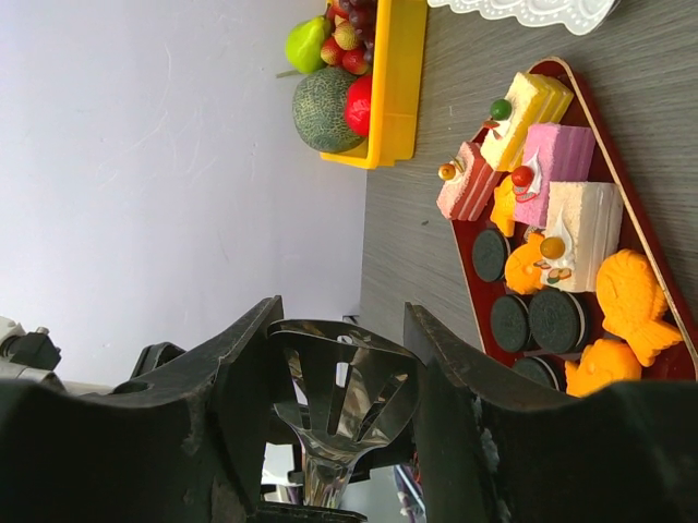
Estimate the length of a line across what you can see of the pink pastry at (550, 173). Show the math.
Actual size ≈ 6.3 cm
Edge pixels: (538, 227), (561, 126)
Size in the image = √((561 − 538)² + (227 − 126)²) = 104 px
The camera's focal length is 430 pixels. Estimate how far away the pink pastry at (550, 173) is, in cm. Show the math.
Distance from the camera = focal length × actual size ÷ size in the image = 430 × 6.3 ÷ 104 = 26.0 cm
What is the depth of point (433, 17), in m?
0.467
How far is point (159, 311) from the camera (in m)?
0.703
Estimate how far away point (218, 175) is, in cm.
68.4
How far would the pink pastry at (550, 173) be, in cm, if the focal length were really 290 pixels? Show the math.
Distance from the camera = focal length × actual size ÷ size in the image = 290 × 6.3 ÷ 104 = 17.6 cm
